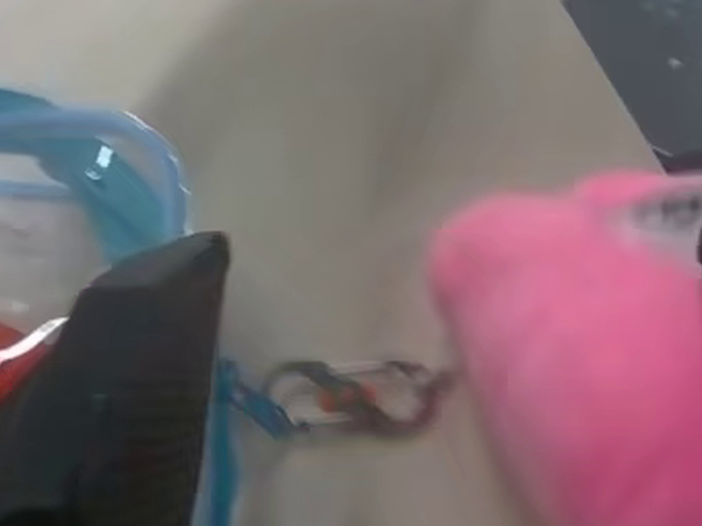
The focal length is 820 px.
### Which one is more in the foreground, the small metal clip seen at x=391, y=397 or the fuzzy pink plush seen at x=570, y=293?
The fuzzy pink plush

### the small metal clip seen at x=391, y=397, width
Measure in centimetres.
About 1.1 cm

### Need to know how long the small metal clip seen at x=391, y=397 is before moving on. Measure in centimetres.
About 3.0 cm

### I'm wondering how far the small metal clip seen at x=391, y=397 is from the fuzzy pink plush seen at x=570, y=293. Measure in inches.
About 1.8 in

